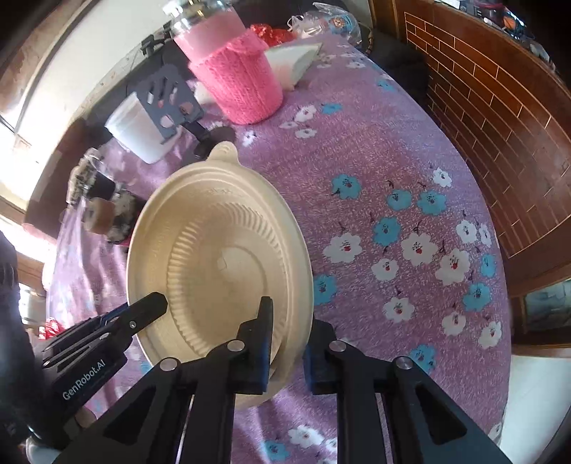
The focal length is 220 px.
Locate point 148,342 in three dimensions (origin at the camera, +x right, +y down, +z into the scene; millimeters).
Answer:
(-100, 72, 131)

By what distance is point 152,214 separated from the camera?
139 millimetres

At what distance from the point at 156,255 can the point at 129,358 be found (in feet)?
0.51

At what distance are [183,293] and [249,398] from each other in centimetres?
10.1

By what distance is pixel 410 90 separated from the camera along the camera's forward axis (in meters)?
0.62

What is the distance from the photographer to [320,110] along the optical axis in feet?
0.66

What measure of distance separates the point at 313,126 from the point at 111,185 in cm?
37.9

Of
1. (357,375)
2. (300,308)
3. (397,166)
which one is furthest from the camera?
(397,166)

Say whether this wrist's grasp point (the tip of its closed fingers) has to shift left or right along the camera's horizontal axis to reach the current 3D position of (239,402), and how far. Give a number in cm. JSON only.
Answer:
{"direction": "left", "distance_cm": 2.2}

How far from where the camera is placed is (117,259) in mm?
242

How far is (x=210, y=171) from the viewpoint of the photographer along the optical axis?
115 mm

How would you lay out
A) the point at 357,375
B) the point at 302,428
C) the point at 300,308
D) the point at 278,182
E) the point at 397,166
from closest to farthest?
the point at 357,375 → the point at 300,308 → the point at 302,428 → the point at 397,166 → the point at 278,182

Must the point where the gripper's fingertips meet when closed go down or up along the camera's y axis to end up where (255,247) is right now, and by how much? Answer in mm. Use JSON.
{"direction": "up", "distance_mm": 36}

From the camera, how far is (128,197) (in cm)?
17.8

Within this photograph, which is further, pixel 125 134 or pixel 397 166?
pixel 125 134

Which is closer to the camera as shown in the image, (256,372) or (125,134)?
(256,372)

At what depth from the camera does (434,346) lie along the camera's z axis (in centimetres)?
10.8

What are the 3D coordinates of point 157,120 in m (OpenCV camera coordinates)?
(-0.140, -0.142, 0.189)

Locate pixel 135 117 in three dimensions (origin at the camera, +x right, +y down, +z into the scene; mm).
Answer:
(-198, -174, 209)

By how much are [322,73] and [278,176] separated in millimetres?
185

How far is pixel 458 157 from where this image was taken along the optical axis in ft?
0.45

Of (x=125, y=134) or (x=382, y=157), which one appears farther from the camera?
(x=125, y=134)

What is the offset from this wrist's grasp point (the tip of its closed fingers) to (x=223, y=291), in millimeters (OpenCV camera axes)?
(-44, -4, 24)

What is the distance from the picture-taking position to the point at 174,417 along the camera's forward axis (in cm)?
4.6

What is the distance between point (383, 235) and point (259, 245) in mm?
88

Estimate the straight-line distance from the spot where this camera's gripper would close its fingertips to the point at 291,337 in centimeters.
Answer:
4.6

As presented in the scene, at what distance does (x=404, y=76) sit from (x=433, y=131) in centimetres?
78.0
